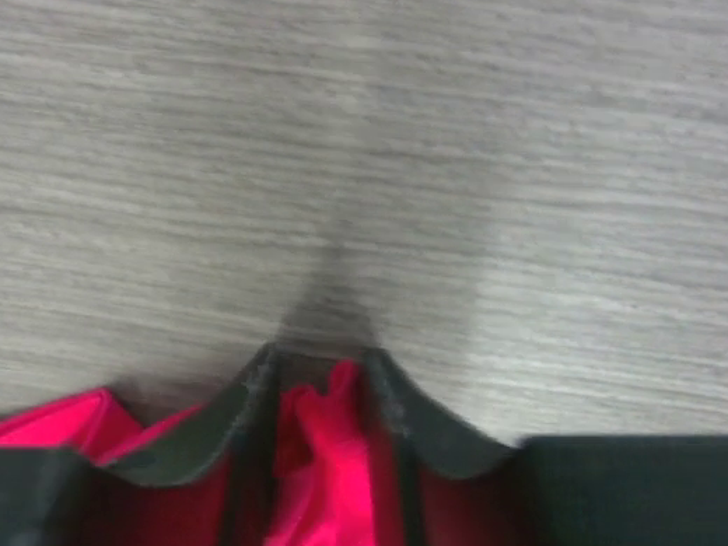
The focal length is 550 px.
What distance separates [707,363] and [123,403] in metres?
0.165

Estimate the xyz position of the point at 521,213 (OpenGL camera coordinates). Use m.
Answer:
(0.040, 0.015, -0.141)

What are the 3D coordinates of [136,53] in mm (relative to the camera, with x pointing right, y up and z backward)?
(-55, 53, -130)

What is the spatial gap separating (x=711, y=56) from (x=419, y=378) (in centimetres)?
10.5

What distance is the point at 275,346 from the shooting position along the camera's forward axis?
14.5cm

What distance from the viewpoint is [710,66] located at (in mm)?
132

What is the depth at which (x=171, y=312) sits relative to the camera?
148 mm

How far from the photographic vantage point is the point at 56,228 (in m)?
0.142

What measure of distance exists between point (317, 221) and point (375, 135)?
2.6 cm

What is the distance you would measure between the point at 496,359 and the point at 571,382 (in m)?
0.023

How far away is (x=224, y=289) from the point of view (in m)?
0.146

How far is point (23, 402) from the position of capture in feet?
0.510

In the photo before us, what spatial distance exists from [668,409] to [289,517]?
0.363 feet

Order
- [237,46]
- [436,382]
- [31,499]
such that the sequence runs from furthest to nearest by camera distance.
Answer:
1. [436,382]
2. [237,46]
3. [31,499]

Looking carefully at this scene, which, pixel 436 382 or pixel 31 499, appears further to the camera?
pixel 436 382

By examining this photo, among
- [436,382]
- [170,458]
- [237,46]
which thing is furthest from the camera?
[436,382]

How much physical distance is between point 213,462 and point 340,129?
0.089 m

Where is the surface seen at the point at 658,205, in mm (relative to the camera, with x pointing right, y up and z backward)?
(74, 17, -141)

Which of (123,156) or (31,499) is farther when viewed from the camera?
(123,156)

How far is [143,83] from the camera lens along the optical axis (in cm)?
13.2

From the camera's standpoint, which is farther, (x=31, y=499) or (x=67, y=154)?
(x=67, y=154)

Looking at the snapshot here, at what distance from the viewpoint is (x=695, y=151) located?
13.7cm

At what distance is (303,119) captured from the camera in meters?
0.134
